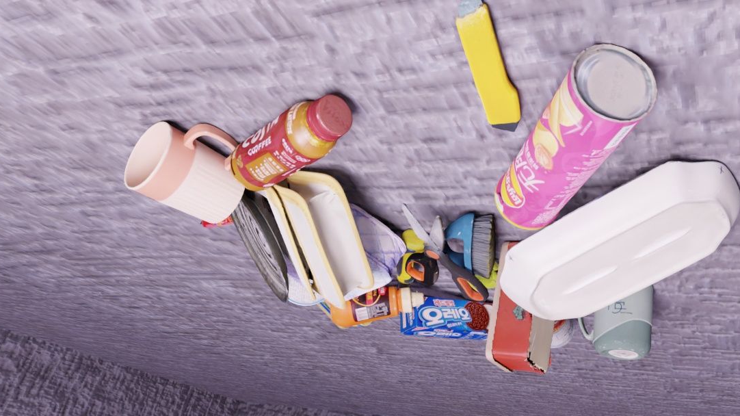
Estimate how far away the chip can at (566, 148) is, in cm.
56.5
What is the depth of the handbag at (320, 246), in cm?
77.4
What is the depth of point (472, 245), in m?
0.798
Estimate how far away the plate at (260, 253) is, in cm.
82.4
